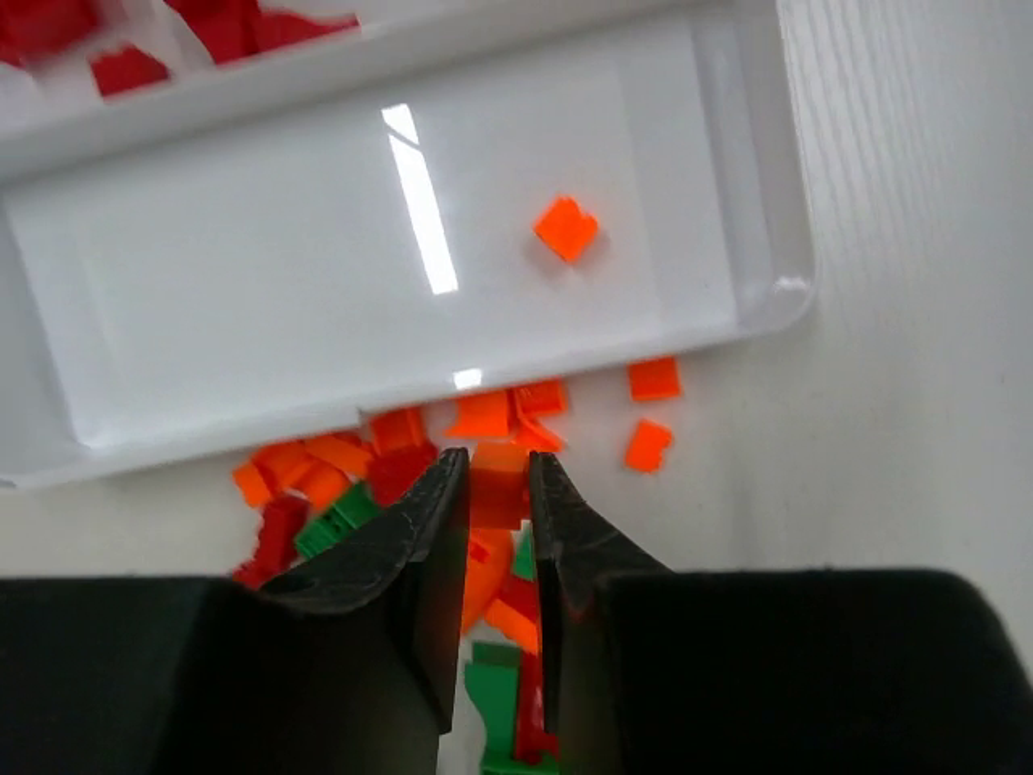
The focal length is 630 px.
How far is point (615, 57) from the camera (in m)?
0.19
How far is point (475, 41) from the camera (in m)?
0.20
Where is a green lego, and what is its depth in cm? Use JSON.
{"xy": [493, 674], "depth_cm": 21.7}
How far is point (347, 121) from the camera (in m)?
0.20
